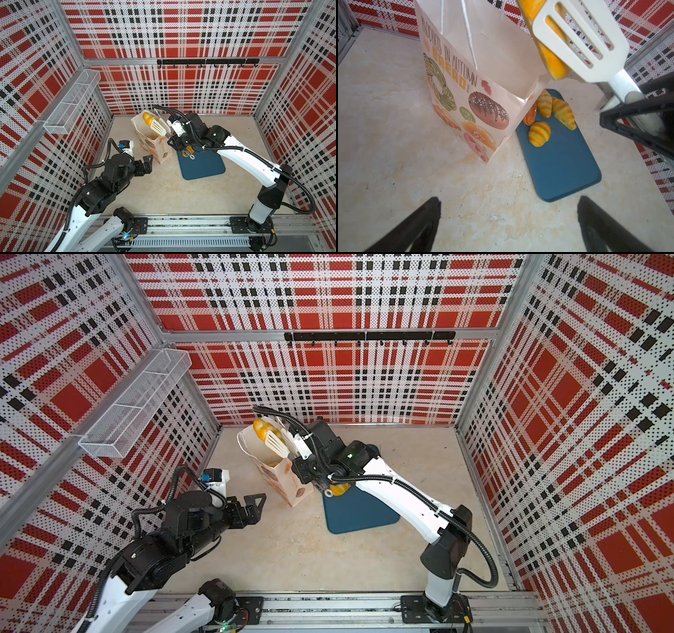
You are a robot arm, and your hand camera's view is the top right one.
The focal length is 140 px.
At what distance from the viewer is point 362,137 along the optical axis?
33.3 centimetres

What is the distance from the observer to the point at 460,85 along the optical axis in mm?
216

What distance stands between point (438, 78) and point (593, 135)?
1.949ft

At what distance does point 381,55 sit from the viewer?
17.55 inches

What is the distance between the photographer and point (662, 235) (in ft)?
1.524

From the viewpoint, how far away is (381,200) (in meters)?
0.293

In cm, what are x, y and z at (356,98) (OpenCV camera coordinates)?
(-37.6, -6.6, 36.7)

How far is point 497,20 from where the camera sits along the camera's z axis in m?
0.260

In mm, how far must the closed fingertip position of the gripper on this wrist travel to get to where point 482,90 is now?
138

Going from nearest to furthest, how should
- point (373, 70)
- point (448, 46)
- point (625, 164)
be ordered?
point (448, 46)
point (373, 70)
point (625, 164)

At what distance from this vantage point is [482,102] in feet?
0.681

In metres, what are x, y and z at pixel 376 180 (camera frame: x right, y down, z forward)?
(-0.272, 0.106, 0.305)

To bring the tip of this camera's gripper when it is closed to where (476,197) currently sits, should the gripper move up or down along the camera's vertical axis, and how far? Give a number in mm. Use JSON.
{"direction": "down", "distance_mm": 111}

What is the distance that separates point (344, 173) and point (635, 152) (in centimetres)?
96.1

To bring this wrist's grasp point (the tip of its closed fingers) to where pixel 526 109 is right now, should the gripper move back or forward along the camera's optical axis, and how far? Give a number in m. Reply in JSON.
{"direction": "forward", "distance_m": 0.106}

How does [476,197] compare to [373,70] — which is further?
[373,70]

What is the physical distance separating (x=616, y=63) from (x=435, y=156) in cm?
38.3

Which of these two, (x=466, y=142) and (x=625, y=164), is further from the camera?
(x=625, y=164)

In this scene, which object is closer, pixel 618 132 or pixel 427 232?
pixel 427 232

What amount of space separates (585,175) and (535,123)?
0.776ft

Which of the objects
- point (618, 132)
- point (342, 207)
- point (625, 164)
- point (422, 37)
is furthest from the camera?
point (625, 164)

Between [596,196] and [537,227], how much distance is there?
232 mm

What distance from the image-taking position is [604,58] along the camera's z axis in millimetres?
124

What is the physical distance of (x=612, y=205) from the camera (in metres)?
0.457

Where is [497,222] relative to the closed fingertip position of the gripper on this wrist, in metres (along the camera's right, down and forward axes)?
(-0.022, 0.162, 0.243)

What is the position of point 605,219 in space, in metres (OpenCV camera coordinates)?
(0.049, 0.043, 0.070)

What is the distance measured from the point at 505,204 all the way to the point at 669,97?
34.9 cm
